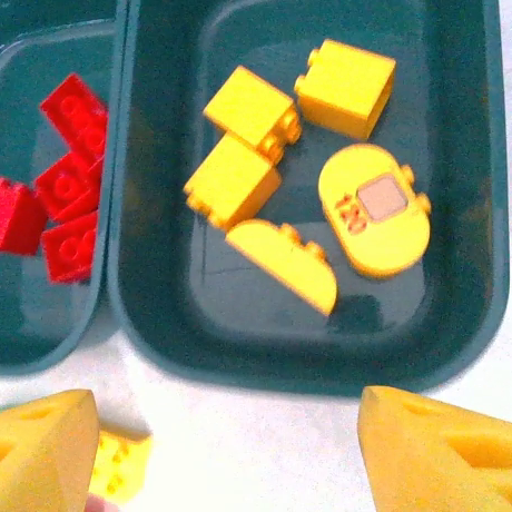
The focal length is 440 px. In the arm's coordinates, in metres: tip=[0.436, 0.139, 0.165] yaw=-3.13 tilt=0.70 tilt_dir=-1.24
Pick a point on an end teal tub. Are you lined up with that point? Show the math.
End teal tub: pixel (479, 111)
Where the gripper would land, going straight down: (283, 374)
Gap right in the picture ≈ 0.085 m
Gap up in the picture ≈ 0.105 m
Picture right, in the arm's axes = (cos(yaw), sin(yaw)) = (cos(-3.13), sin(-3.13)) = (-1.000, -0.012)
Picture up, in the arm's axes = (-sin(yaw), cos(yaw)) = (0.012, -1.000)
Move = gap right · picture right + gap up · picture up = 0.085 · (-1.000, -0.012) + 0.105 · (0.012, -1.000) = (-0.084, -0.106) m
Goal = tip + move = (0.436, 0.139) + (-0.084, -0.106) = (0.352, 0.033) m
Length of the move = √((-0.084)² + (-0.106)²) = 0.135 m
Lined up (within 0.02 m)? 0.135 ≥ 0.02, so no
